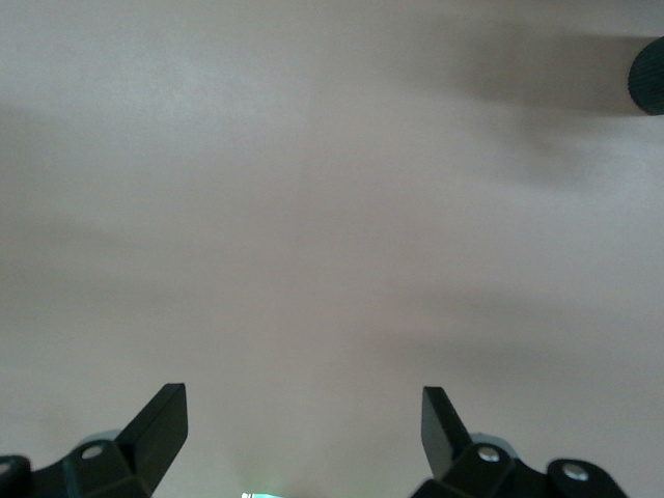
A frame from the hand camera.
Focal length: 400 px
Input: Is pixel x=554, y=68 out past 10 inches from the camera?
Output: Yes
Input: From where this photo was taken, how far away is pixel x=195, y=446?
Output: 643 millimetres, roughly.
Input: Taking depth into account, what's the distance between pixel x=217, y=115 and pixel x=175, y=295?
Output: Close to 265 millimetres.
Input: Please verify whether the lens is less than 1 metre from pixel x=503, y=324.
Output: Yes
